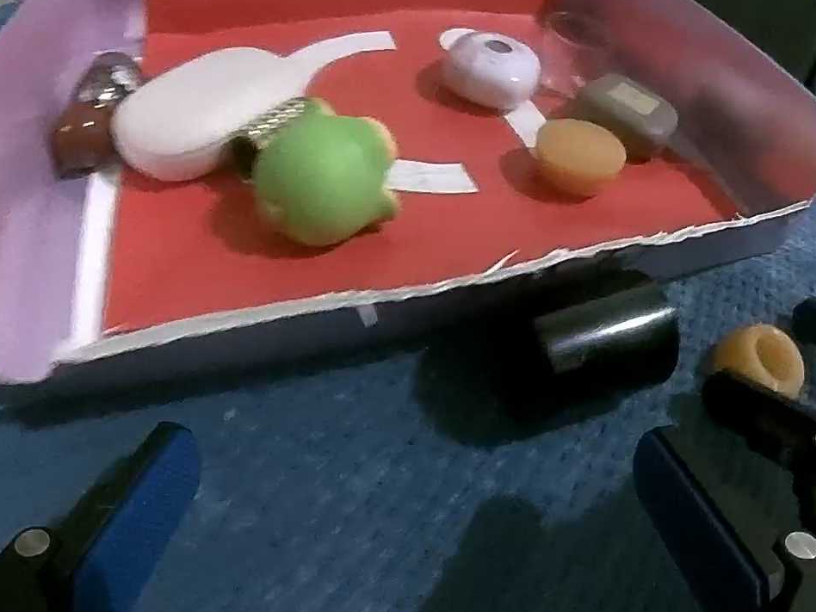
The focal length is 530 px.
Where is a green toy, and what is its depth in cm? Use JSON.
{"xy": [323, 177], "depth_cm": 14.7}
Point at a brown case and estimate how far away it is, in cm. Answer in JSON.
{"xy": [627, 113], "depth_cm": 21.9}
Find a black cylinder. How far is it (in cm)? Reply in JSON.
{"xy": [603, 336], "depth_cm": 12.4}
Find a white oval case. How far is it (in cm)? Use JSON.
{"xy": [201, 120], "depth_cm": 17.1}
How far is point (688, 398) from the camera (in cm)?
15.4
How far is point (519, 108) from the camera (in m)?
0.246
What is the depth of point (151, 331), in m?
0.098
